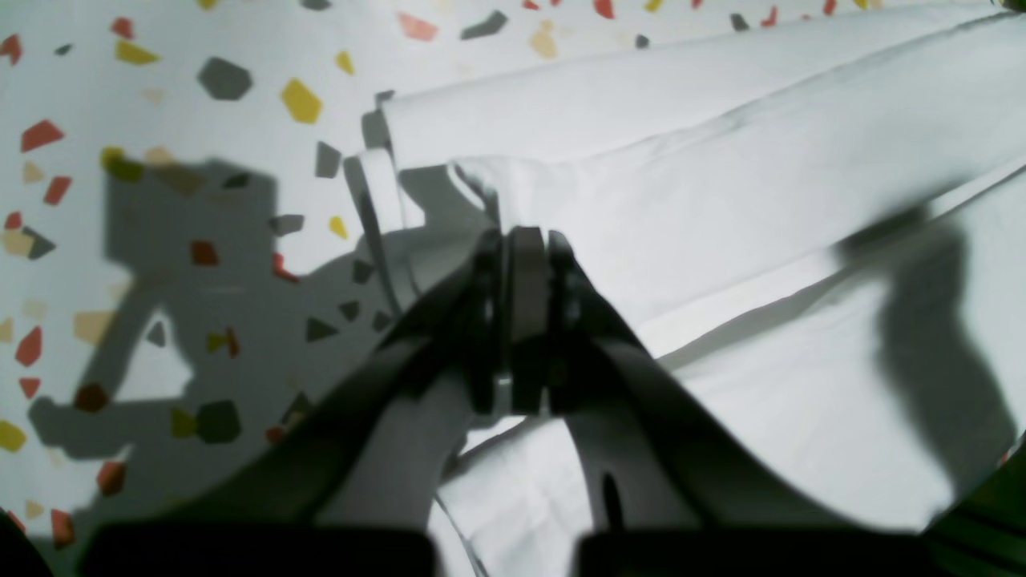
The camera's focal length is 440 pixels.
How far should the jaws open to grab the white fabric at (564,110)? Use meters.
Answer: 0.031
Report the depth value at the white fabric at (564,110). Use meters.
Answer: 0.158
